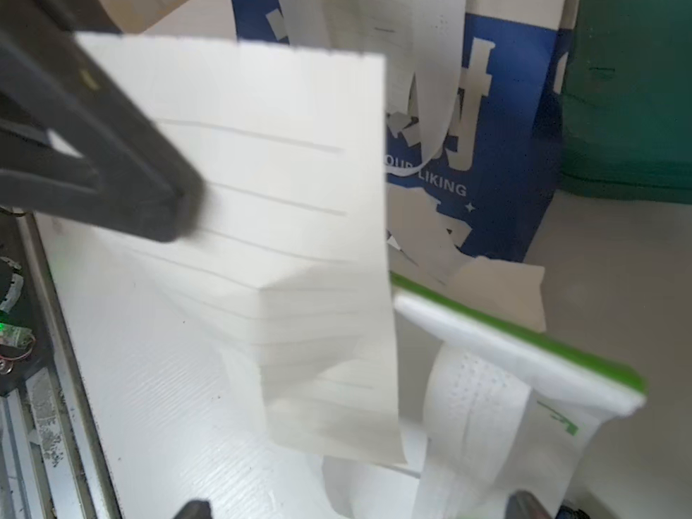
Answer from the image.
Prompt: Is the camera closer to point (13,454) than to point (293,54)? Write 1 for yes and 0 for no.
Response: 0

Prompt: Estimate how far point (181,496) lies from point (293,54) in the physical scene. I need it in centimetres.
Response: 36.6 cm

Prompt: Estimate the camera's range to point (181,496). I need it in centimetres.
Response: 35.5 cm

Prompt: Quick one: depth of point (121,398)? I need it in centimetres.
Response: 40.4 cm

